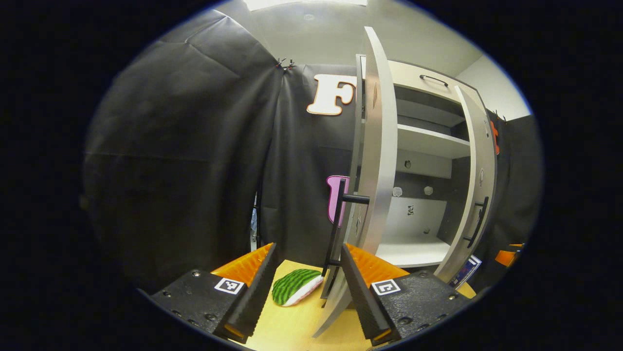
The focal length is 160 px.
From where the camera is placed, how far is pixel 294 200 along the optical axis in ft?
2.309

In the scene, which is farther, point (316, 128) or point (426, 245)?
point (316, 128)

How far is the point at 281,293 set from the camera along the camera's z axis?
0.463 meters

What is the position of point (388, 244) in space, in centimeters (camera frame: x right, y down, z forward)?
(28.9, 28.6, 48.7)

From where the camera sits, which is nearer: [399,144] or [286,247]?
[399,144]

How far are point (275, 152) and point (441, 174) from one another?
76.1 cm

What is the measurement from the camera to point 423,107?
417 mm

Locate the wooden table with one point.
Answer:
[292,321]

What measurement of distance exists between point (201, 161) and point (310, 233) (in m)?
0.598

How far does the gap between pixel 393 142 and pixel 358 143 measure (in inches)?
8.36

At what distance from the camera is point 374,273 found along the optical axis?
0.081 metres

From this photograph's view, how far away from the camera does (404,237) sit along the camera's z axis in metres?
0.562

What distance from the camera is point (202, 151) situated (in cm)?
34.8

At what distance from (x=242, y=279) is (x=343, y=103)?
73.8 centimetres

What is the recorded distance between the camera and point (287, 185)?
691mm

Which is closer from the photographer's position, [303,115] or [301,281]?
[301,281]

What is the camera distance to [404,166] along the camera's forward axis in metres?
0.572

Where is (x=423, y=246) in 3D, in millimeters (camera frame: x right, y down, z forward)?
(433, 303, 432)
